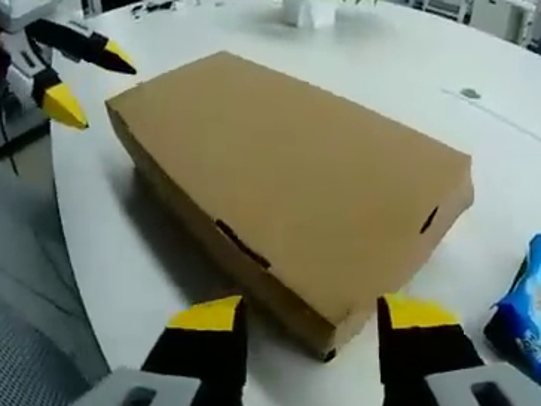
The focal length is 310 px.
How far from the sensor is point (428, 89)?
1.446 feet

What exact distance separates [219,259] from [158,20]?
40.56 inches

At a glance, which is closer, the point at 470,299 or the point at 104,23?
the point at 470,299

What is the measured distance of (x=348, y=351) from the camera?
0.191m

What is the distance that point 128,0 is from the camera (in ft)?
7.435

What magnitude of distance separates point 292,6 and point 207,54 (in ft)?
0.891

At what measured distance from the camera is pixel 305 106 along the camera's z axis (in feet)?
0.766

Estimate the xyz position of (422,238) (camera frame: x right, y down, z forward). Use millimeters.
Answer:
(80, 21, 153)

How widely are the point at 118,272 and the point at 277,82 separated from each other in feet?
0.720

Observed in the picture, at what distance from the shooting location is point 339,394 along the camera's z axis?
6.75 inches

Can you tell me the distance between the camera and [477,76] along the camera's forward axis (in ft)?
1.581

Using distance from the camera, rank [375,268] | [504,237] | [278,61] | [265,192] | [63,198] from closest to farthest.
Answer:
1. [375,268]
2. [265,192]
3. [504,237]
4. [63,198]
5. [278,61]

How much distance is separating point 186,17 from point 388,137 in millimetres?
962

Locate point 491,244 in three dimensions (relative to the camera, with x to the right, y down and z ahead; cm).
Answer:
(19.8, 4.5, 23.3)

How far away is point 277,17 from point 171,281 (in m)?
0.824

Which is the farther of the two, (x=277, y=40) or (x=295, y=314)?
(x=277, y=40)

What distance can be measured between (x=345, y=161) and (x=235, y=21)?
0.785 metres

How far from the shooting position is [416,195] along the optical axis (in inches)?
6.46

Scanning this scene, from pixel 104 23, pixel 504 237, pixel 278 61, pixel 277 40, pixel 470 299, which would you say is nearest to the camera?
pixel 470 299

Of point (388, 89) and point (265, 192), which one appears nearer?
point (265, 192)

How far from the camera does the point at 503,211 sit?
255mm

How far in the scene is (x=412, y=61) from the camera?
1.731 ft

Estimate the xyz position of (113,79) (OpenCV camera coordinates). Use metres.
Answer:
(-0.326, -0.235, 0.543)
